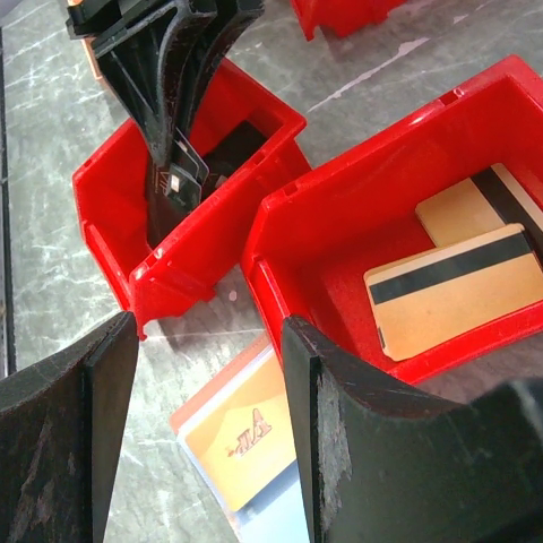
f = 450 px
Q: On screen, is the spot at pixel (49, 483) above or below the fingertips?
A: Below.
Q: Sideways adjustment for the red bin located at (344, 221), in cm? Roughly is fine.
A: 8 centimetres to the right.
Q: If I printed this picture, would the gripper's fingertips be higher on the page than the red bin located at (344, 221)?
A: No.
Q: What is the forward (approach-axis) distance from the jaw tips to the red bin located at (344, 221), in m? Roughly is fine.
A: About 0.11 metres.
